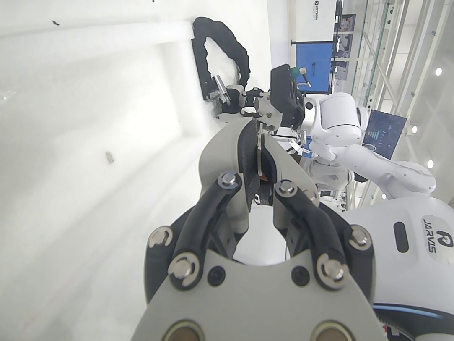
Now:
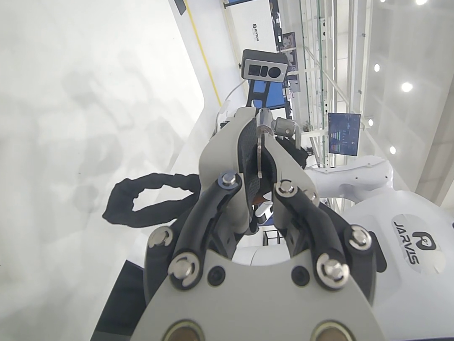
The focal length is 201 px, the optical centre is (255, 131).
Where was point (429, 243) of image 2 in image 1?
[448, 241]
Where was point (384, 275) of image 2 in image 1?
[405, 254]
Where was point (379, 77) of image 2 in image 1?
[438, 82]
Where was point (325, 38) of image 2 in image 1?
[388, 28]
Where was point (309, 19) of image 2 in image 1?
[375, 3]
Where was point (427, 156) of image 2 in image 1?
out of view
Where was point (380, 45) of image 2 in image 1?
[449, 48]
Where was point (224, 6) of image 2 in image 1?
out of view
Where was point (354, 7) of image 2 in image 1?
out of view
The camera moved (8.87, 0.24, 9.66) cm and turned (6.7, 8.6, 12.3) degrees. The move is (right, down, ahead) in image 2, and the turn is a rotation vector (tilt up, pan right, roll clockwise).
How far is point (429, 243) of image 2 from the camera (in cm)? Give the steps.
Match in image 1: (448, 241)
Lens distortion: too large to triangulate
Estimated depth: about 29.7 cm
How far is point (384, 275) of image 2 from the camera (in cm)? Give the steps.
Match in image 1: (405, 254)
Lens distortion: too large to triangulate
Estimated depth: about 29.8 cm
